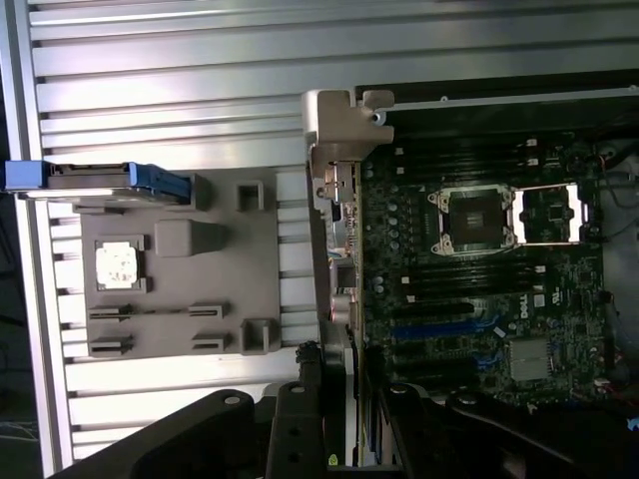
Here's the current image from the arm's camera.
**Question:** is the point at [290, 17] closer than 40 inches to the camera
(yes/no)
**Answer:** yes

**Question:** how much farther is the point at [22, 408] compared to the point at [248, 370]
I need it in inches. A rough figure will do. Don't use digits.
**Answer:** thirty-three inches

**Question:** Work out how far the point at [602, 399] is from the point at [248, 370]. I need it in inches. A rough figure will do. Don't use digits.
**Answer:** sixteen inches

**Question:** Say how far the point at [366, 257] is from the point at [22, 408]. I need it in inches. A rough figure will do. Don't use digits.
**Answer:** fifty-seven inches

